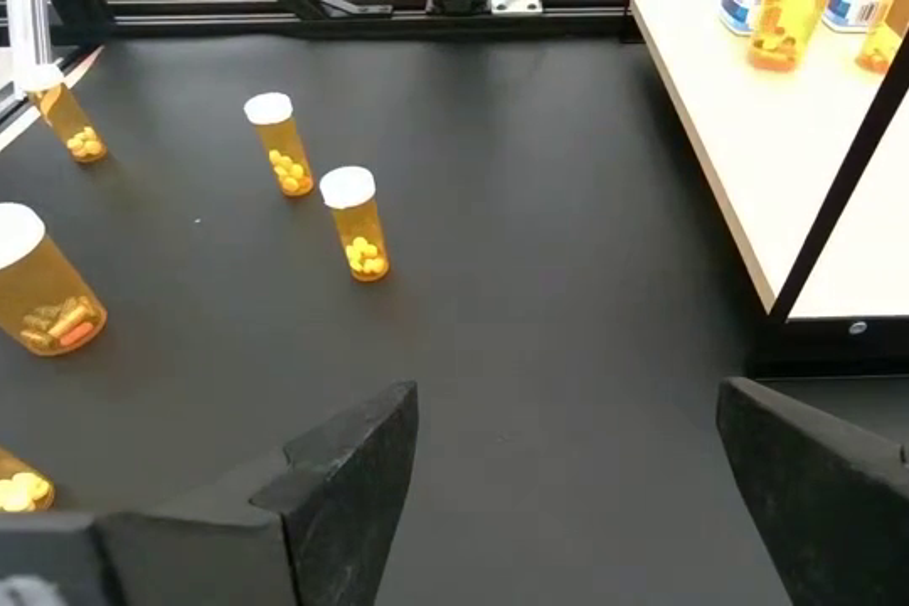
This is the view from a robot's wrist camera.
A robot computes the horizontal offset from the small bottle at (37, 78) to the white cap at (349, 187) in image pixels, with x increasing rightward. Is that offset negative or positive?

positive

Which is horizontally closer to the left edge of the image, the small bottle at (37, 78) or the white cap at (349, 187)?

the small bottle

